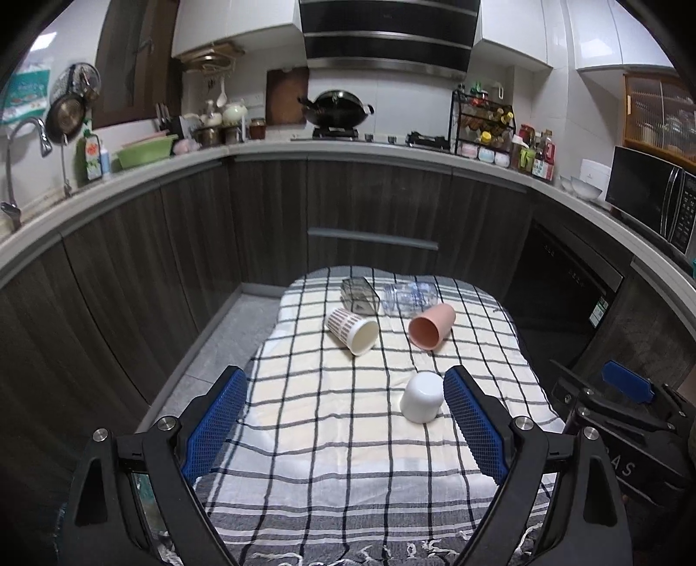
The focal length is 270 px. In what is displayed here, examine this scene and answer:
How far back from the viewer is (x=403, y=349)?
20.75 inches

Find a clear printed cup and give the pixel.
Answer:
[408,297]

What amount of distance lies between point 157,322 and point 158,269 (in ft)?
0.61

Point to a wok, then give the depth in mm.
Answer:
(337, 109), 988 mm

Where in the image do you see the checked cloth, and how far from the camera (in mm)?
(331, 436), 362 mm

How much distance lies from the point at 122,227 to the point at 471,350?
37.75 inches

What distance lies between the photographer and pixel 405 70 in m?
1.07

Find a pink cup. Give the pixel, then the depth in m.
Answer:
[431,327], 0.537 m

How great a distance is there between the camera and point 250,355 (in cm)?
110.8

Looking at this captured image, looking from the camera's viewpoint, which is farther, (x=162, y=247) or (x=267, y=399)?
(x=162, y=247)

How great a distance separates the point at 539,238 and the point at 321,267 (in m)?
1.00

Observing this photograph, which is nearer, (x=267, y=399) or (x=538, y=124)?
(x=267, y=399)

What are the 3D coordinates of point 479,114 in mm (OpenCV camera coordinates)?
(706, -951, 1037)

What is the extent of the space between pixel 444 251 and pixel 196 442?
3.935ft

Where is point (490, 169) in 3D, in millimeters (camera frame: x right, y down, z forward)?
(583, -505, 871)

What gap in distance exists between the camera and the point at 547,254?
0.80m

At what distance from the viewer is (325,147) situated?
3.076ft

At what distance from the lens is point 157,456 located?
52 mm

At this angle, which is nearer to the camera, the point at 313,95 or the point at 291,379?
the point at 291,379

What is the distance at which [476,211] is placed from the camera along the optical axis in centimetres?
100.2

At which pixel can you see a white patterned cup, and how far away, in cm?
[351, 330], 47.9 cm

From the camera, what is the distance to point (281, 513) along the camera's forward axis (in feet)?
0.77

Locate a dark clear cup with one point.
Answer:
(359, 296)
